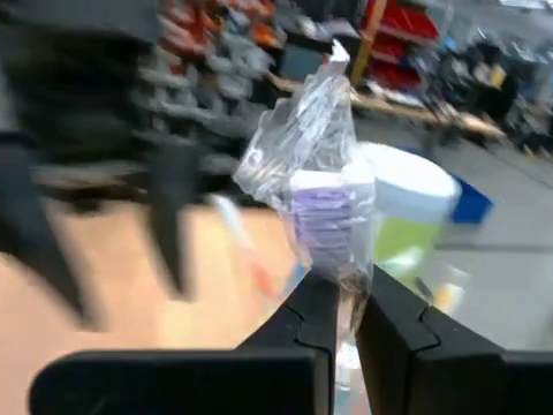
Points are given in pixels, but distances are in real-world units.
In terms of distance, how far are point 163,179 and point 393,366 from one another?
5.98 inches

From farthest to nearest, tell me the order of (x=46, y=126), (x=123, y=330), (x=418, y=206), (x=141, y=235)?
(x=141, y=235) > (x=123, y=330) > (x=418, y=206) > (x=46, y=126)

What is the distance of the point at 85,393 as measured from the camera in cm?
3.8

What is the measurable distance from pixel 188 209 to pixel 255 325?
259 millimetres

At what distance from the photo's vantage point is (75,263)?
0.504 feet

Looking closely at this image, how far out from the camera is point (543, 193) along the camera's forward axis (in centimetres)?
407.0

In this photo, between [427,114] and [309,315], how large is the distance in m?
2.672

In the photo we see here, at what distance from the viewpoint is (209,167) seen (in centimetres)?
21.8

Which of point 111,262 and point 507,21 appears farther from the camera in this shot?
point 507,21

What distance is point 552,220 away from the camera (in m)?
3.352

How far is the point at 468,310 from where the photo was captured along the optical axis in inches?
74.23

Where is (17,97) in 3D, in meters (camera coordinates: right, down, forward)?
(-0.115, -0.049, 0.174)

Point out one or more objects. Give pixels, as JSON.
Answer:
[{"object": "wrapped toothbrush", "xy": [322, 173]}]

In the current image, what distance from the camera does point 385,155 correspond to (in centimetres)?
34.5

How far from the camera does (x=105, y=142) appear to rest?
0.191 metres

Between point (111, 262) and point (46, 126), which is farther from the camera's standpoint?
point (111, 262)

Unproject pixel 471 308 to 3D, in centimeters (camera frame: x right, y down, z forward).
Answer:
(104.7, 54.1, 191.3)

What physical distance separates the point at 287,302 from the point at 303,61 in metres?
2.187
